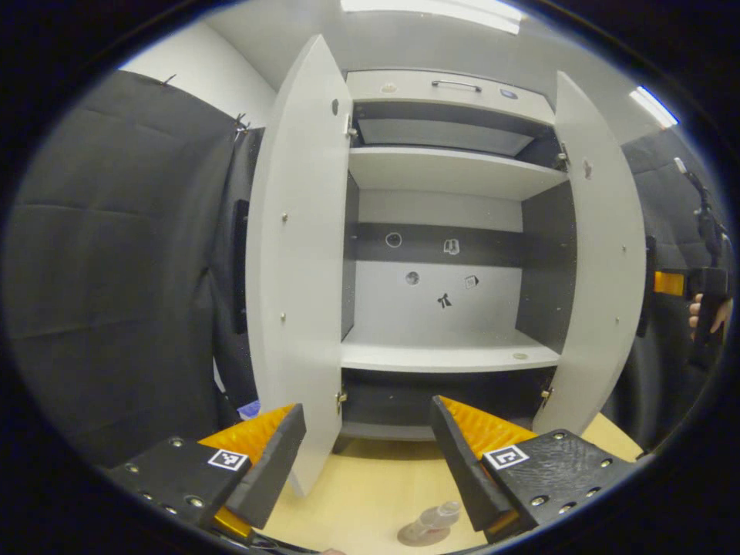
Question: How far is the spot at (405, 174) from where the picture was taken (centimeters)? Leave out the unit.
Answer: 57.6

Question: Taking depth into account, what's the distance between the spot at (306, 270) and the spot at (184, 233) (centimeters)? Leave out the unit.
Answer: 89.7

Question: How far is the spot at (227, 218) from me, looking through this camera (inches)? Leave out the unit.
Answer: 38.2

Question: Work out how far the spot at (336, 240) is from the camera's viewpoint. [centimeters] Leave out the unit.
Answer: 40.4

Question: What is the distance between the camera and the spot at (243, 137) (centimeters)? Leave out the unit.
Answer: 98.0

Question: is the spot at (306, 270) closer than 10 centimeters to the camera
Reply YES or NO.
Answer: NO.

